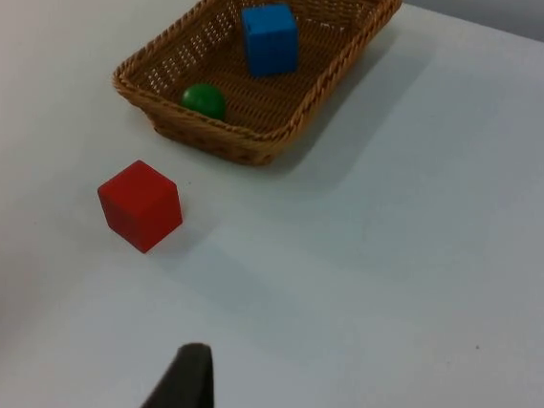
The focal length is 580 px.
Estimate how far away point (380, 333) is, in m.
0.434
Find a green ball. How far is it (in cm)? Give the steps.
Position in the image: (203, 101)
Edge pixels: (185, 90), (226, 107)
Size in the image = √((226 - 185)² + (107 - 90)²) = 44 px
Actual size ≈ 4.2 cm
Depth = focal length · actual size / size in the image = 580 · 4.2 / 44 = 55.4 cm
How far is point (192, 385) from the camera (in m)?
0.096
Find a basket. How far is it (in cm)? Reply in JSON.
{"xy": [219, 143], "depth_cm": 53.6}
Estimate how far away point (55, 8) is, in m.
0.767
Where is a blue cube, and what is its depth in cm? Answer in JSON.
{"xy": [270, 38], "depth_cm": 58.9}
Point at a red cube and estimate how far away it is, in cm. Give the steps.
Position in the image: (141, 204)
Edge pixels: (118, 174), (165, 235)
Size in the image = √((165 - 118)² + (235 - 174)²) = 77 px
Actual size ≈ 6.5 cm
Depth = focal length · actual size / size in the image = 580 · 6.5 / 77 = 49.0 cm
